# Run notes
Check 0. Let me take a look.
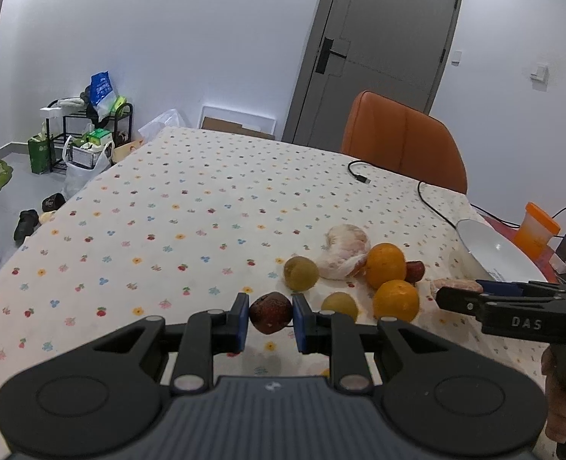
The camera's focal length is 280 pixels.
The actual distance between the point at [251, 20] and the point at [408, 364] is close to 1769 mm.
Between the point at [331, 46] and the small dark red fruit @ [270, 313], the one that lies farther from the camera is the point at [331, 46].
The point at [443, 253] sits 337 mm from the camera.
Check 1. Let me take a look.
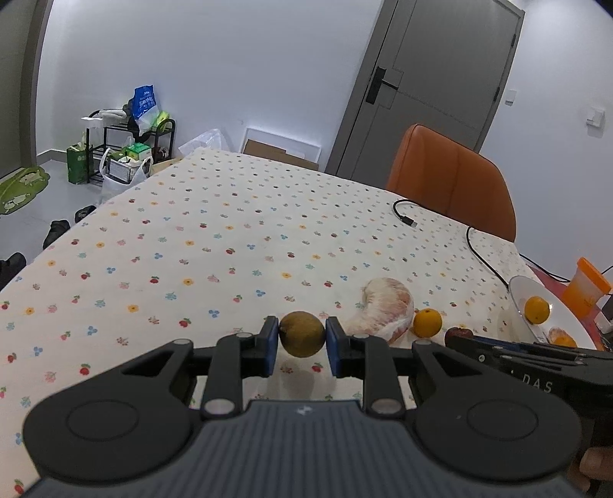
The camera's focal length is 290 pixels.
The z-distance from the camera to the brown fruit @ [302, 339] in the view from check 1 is 136 mm.
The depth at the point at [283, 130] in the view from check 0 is 1675 mm.
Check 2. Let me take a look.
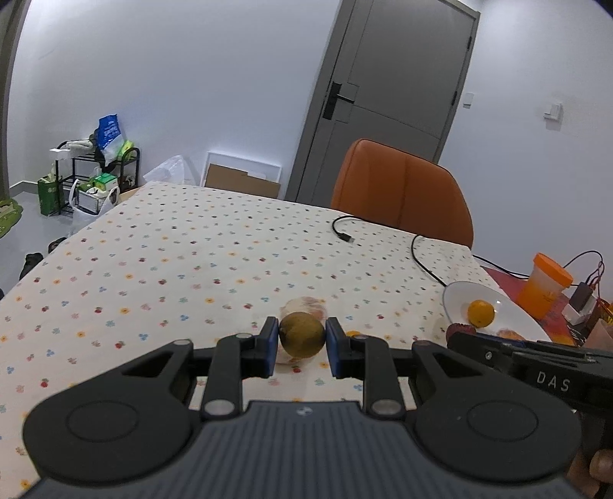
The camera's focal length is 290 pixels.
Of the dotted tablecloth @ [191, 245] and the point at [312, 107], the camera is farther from the point at [312, 107].
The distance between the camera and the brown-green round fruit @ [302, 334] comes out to 135 mm.
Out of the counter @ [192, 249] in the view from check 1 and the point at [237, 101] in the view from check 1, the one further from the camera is the point at [237, 101] in the view from check 1.
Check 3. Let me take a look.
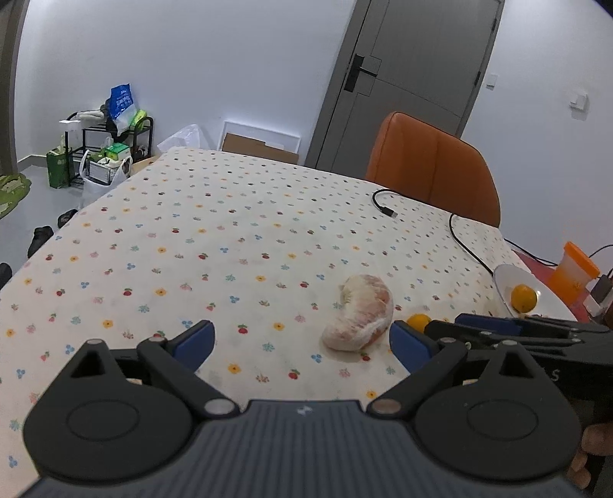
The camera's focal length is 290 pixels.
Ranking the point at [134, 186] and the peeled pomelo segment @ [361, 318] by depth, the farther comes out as the point at [134, 186].
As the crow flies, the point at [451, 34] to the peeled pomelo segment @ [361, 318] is 1865 mm.
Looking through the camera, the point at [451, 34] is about 1142 mm away.
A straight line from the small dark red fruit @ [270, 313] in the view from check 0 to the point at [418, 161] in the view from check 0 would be 771 mm long.
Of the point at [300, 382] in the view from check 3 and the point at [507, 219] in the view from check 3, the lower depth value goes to the point at [300, 382] in the view from check 3.
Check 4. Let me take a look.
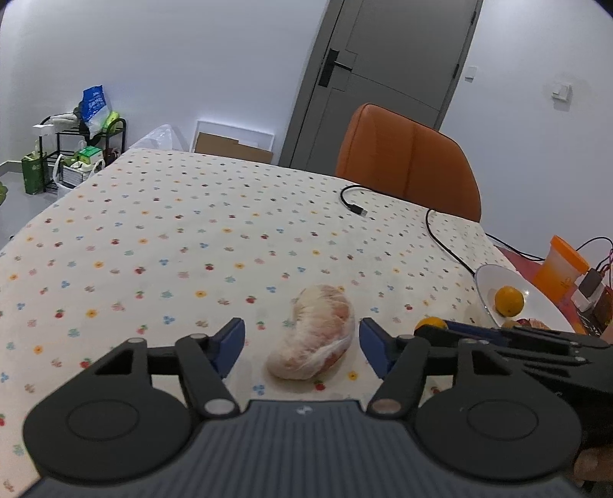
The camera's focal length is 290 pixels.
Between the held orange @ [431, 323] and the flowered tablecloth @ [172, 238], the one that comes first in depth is the held orange.
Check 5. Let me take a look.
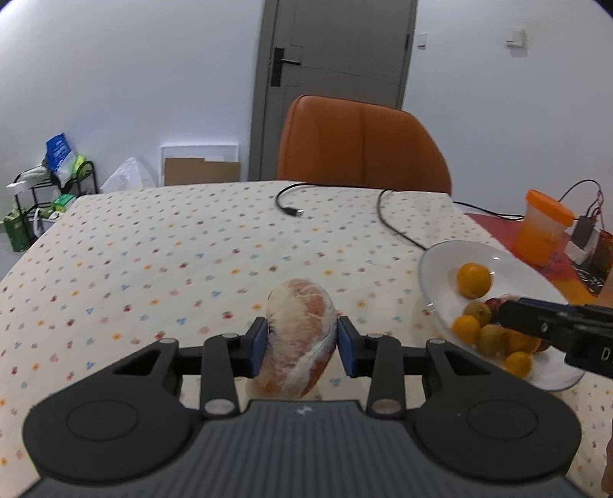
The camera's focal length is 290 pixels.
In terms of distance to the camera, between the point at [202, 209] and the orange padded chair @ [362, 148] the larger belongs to the orange padded chair @ [362, 148].
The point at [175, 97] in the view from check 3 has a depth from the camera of 1396 mm.
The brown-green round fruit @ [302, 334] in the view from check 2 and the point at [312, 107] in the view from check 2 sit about 1623 mm from each other.
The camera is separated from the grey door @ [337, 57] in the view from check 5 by 1313 mm.
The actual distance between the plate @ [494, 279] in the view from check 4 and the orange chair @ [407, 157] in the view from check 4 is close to 432 mm.
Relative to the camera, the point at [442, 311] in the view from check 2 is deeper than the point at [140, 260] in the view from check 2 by 68 mm.
